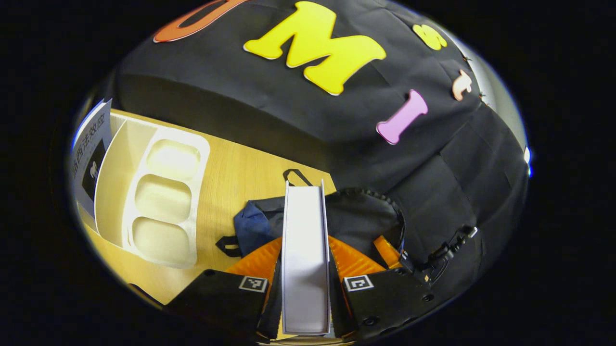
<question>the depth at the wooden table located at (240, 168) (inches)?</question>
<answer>approx. 18.4 inches</answer>
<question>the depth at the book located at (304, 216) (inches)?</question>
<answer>approx. 5.0 inches</answer>
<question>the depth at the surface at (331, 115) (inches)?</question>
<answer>approx. 19.3 inches</answer>
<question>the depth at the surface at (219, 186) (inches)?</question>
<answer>approx. 14.8 inches</answer>
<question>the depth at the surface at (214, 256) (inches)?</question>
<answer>approx. 9.8 inches</answer>
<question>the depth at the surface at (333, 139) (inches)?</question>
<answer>approx. 23.0 inches</answer>
